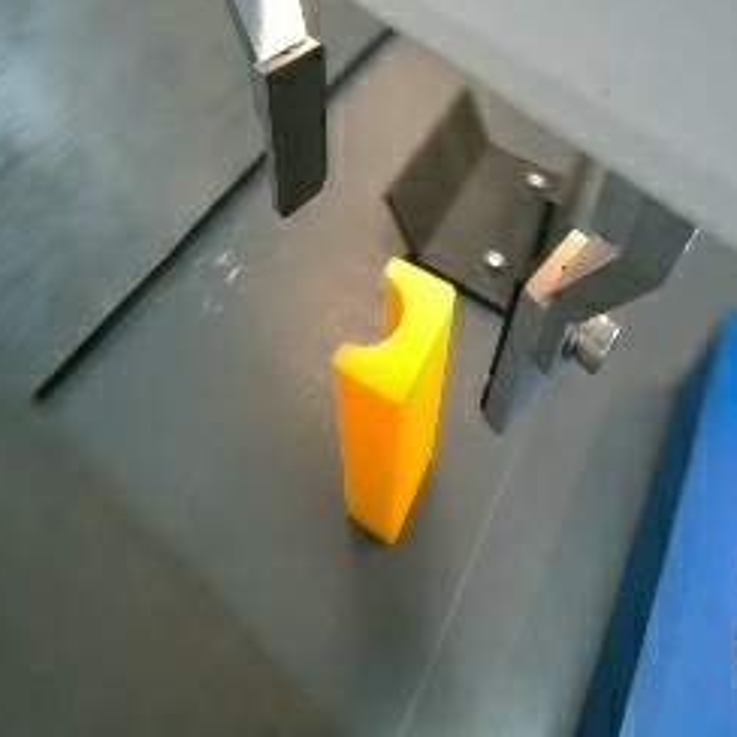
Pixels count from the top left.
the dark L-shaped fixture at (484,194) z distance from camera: 0.357m
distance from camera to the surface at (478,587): 0.234m
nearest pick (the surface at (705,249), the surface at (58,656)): the surface at (58,656)
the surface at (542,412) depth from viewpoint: 0.279m
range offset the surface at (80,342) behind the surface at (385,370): 0.123m
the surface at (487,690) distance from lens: 0.213m
